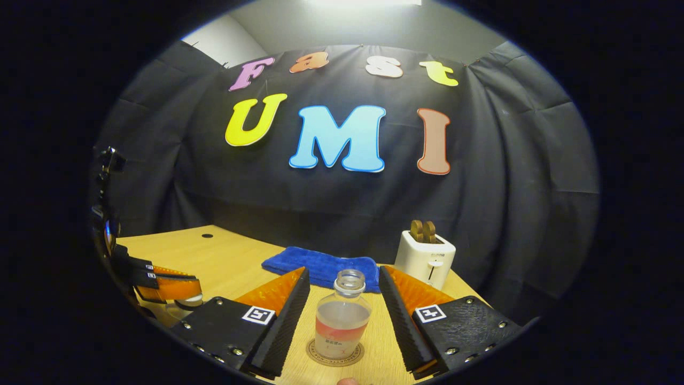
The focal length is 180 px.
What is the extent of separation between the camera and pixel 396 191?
0.543 m

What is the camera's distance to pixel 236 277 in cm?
33.0

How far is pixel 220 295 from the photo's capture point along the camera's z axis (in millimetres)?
235

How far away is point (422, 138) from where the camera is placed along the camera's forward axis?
21.15 inches

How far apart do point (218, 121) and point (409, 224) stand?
105.4 centimetres

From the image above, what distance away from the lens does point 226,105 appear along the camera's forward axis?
0.647 metres

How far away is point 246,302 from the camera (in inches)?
2.87

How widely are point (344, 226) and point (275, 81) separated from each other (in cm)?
88.3

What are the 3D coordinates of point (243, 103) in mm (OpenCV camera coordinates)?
(-504, -536, 630)

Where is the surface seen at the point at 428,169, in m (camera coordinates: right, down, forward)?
(0.293, -0.106, 0.532)

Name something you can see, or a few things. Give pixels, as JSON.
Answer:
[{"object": "coaster", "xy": [334, 361]}, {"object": "uncapped water bottle", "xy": [342, 320]}]

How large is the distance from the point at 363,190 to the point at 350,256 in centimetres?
26.3

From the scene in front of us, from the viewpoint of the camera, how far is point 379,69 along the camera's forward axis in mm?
584

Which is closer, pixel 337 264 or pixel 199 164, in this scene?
pixel 337 264

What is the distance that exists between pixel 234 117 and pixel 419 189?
0.895 metres

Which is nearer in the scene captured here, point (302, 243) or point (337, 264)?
point (337, 264)

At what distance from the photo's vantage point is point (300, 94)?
0.611m

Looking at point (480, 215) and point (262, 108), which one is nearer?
point (480, 215)
